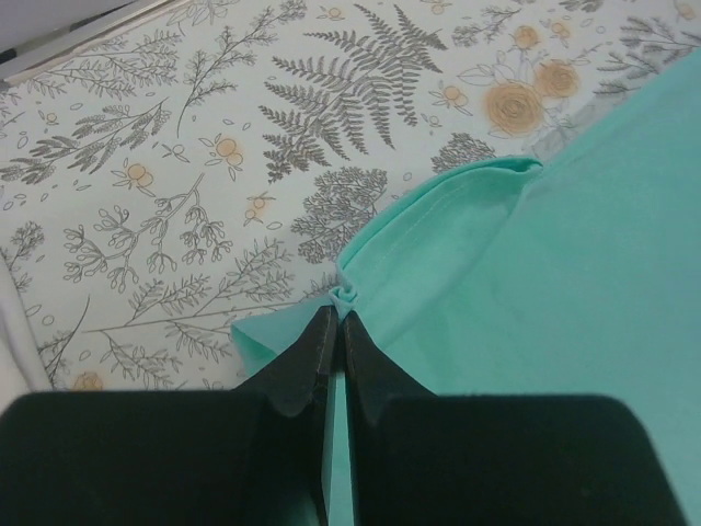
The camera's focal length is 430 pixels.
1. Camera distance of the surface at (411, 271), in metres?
0.213
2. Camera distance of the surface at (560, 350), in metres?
0.253
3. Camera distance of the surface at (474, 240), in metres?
0.231
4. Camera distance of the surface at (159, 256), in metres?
0.258
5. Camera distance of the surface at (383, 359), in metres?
0.098
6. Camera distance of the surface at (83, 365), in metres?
0.244
